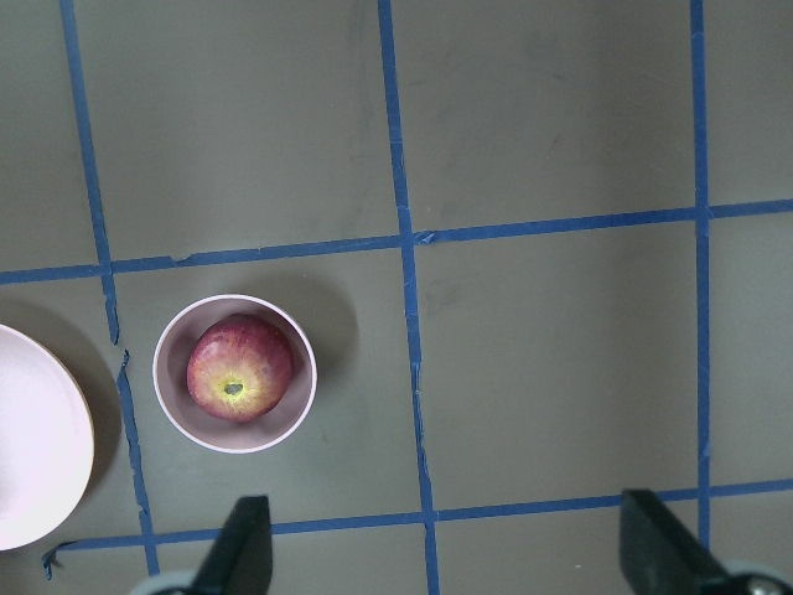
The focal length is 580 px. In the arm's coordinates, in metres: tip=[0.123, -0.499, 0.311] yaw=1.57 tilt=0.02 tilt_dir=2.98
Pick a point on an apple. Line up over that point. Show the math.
Apple: pixel (239, 378)
Going straight down, the gripper lands at: (415, 339)
Error right in the picture: about -0.127 m
Error up in the picture: about -0.015 m
Picture right, in the arm's axes = (cos(yaw), sin(yaw)) = (cos(1.57), sin(1.57)) = (0.001, 1.000)
Picture up, in the arm's axes = (-sin(yaw), cos(yaw)) = (-1.000, 0.001)
Move = error right * picture right + error up * picture up = -0.127 * (0.001, 1.000) + (-0.015) * (-1.000, 0.001) = (0.015, -0.127) m
Target = tip + move = (0.123, -0.499) + (0.015, -0.127) = (0.138, -0.626) m
Length of the move = sqrt(0.015^2 + (-0.127)^2) = 0.128 m
Lined up already (within 0.02 m)? 0.128 >= 0.02, so no
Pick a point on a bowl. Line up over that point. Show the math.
Bowl: pixel (167, 398)
Going straight down, the gripper lands at: (415, 339)
Error right in the picture: about -0.187 m
Error up in the picture: about -0.033 m
Picture right, in the arm's axes = (cos(yaw), sin(yaw)) = (cos(1.57), sin(1.57)) = (0.001, 1.000)
Picture up, in the arm's axes = (-sin(yaw), cos(yaw)) = (-1.000, 0.001)
Move = error right * picture right + error up * picture up = -0.187 * (0.001, 1.000) + (-0.033) * (-1.000, 0.001) = (0.033, -0.187) m
Target = tip + move = (0.123, -0.499) + (0.033, -0.187) = (0.156, -0.686) m
Length of the move = sqrt(0.033^2 + (-0.187)^2) = 0.190 m
Lined up already (within 0.02 m)? 0.190 >= 0.02, so no
